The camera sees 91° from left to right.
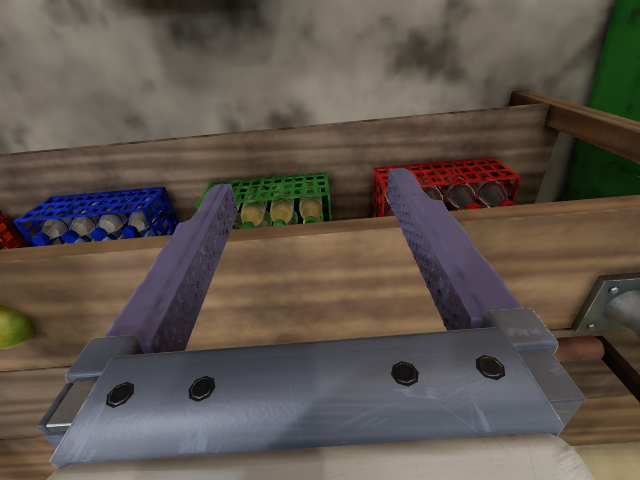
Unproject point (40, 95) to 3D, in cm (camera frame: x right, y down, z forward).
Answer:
(-88.5, -45.7, 99.1)

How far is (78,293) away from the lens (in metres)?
0.40

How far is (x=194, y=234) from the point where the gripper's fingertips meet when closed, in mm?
67

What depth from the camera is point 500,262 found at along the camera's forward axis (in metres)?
0.39

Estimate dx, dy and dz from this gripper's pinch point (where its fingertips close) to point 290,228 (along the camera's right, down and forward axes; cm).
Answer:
(-3.1, 1.2, 21.0)

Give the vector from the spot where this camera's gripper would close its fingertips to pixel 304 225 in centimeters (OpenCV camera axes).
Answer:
(-1.4, 0.8, 21.3)

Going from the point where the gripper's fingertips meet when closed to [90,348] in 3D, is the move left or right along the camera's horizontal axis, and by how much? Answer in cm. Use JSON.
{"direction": "left", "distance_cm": 5.1}

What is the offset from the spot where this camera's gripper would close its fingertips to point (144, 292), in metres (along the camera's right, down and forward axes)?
(-0.049, 0.042, -0.071)

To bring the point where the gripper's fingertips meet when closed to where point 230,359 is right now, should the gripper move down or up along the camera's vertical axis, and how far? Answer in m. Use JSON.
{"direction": "down", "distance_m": 0.050}

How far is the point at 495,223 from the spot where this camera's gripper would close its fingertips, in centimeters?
28.1

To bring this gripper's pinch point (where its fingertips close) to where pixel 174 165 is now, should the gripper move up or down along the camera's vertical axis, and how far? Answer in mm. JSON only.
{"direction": "up", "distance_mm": 194}

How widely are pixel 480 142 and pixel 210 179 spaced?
808mm

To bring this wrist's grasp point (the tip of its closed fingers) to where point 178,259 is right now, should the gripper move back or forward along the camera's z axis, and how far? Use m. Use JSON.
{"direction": "back", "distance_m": 0.058}

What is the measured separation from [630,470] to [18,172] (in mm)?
1728

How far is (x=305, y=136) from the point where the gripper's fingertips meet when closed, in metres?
0.77

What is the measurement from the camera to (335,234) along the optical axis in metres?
0.36

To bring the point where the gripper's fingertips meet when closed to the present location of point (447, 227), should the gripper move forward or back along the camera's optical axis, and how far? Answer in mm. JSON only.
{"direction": "back", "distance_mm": 55}

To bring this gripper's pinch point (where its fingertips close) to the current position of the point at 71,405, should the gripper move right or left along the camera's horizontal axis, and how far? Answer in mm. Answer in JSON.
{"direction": "left", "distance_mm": 47}

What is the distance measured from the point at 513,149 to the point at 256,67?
81.3cm

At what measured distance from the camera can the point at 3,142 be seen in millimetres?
1069
